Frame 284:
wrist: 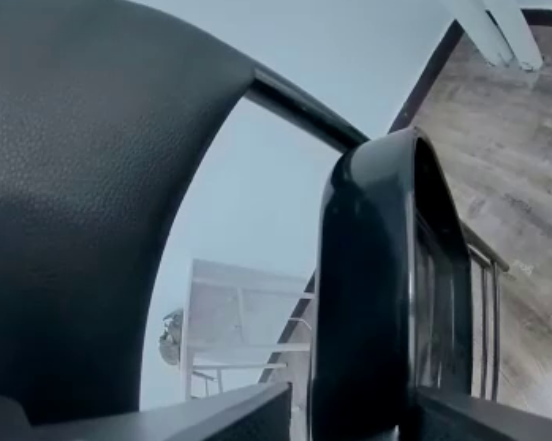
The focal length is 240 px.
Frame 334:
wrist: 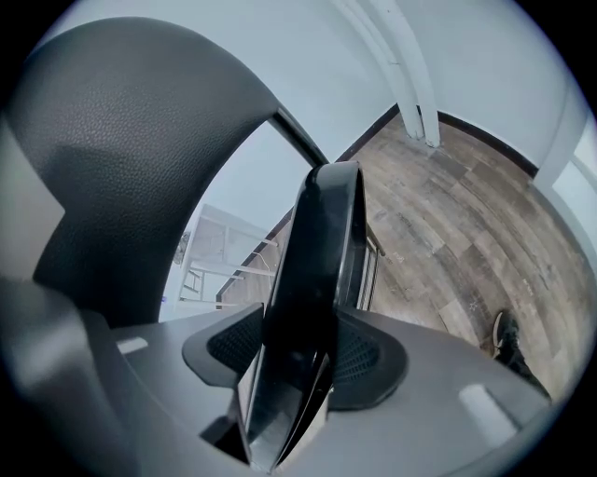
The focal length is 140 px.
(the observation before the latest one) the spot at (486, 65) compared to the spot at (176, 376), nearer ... The spot at (486, 65)
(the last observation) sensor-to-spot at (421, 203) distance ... 58.4 cm
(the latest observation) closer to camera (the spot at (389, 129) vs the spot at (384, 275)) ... The spot at (384, 275)
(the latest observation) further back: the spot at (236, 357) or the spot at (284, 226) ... The spot at (284, 226)
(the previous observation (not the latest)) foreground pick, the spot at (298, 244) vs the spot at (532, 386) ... The spot at (532, 386)
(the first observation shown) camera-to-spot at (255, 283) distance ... 135.4 cm
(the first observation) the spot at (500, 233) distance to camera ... 52.5 cm
